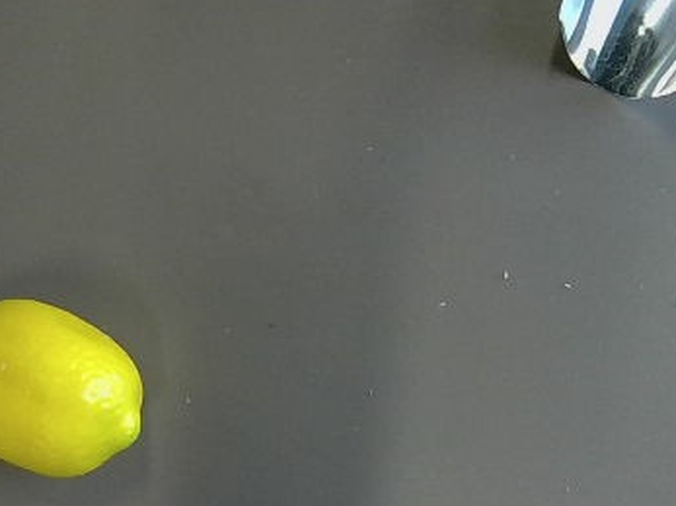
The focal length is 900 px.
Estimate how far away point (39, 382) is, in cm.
35.4
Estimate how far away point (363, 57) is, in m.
0.41
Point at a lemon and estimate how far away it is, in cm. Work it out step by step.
Location: (41, 390)
Edges: (40, 302), (40, 471)
Span in pixels = 471 - 302 = 169 px
Actual span ≈ 6.8 cm
Distance = focal length · actual span / span in pixels = 900 · 6.8 / 169 = 36.2 cm
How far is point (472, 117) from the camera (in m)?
0.41
